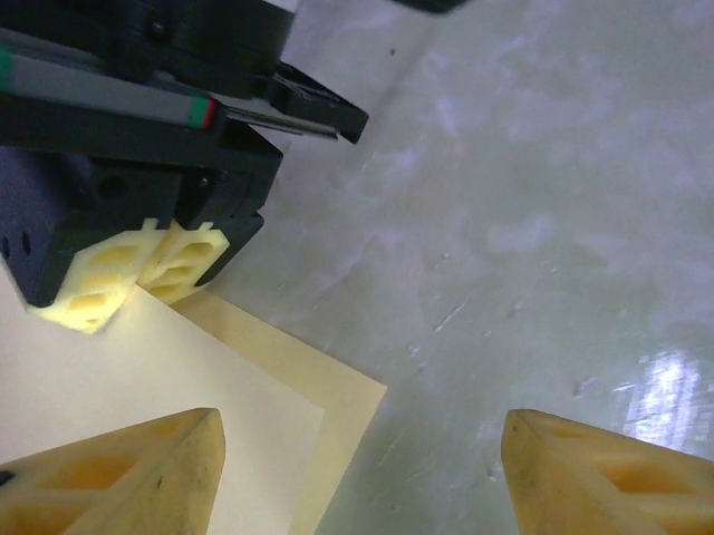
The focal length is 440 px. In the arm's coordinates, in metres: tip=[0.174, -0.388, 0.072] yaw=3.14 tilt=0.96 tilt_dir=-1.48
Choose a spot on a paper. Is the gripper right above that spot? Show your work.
Paper: at (348, 396)
Spot straight below the gripper: (384, 428)
Offset right in the image: about -0.012 m
Offset up in the image: about 0.011 m
Image right, in the arm's axes = (cos(yaw), sin(yaw)) = (cos(3.14), sin(3.14)) = (-1.000, 0.002)
Image up, in the arm's axes = (-sin(yaw), cos(yaw)) = (-0.002, -1.000)
Move = offset right * image right + offset up * image up = -0.012 * (-1.000, 0.002) + 0.011 * (-0.002, -1.000) = (0.012, -0.011) m
New position = tip + move = (0.174, -0.388) + (0.012, -0.011) = (0.186, -0.399) m
Distance to move = sqrt(0.012^2 + (-0.011)^2) = 0.016 m
Lined up (within 0.02 m)? 0.016 < 0.02, so yes
